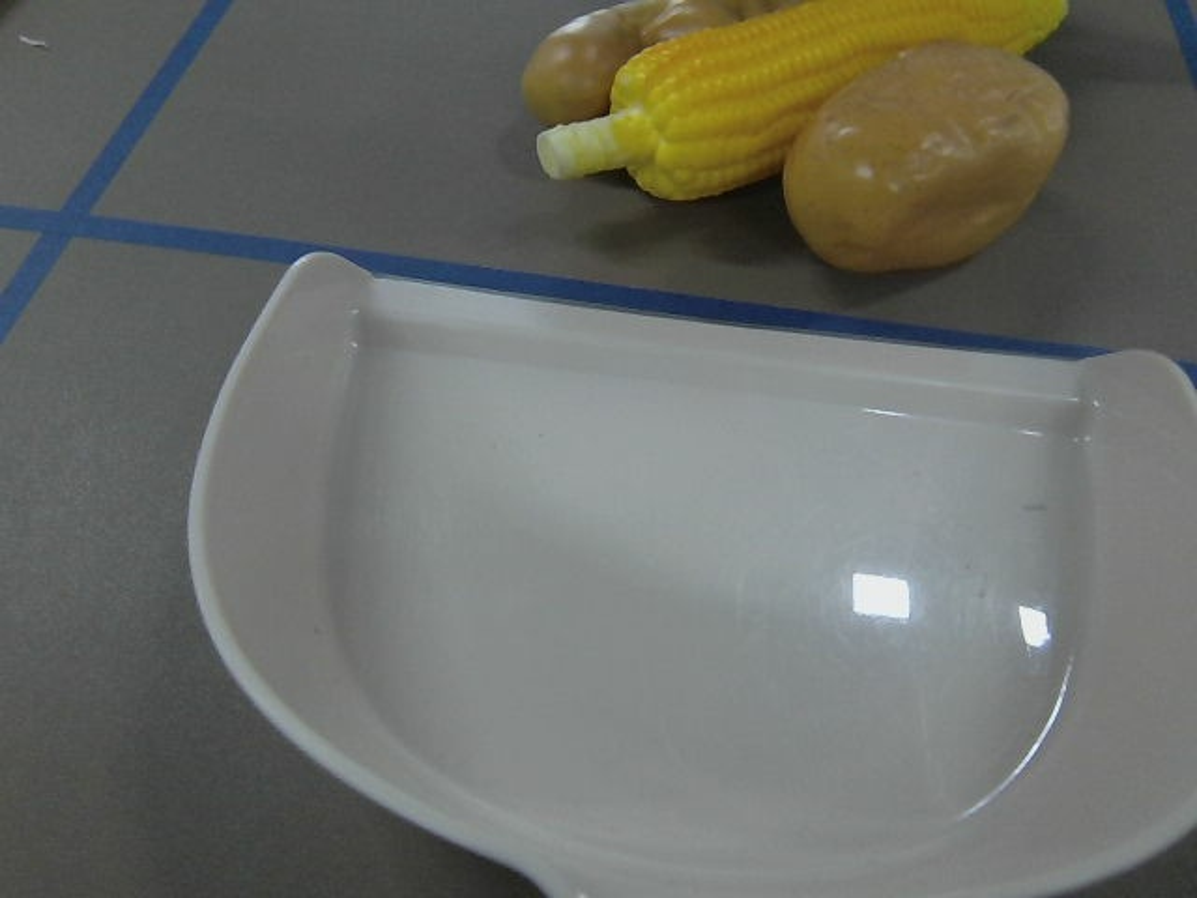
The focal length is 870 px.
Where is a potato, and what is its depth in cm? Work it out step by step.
Pixel: (911, 169)
Edge pixels: (808, 244), (1044, 73)
Size in pixels = sqrt((1044 - 808)**2 + (244 - 73)**2) = 291 px
Actual size ~ 8.5 cm
Depth = focal length * actual size / size in pixels = 870 * 8.5 / 291 = 25.4 cm
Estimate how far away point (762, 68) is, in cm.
26.4
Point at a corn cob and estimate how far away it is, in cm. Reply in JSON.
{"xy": [713, 103], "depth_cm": 26.0}
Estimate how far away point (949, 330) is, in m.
0.268
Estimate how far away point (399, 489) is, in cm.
23.4
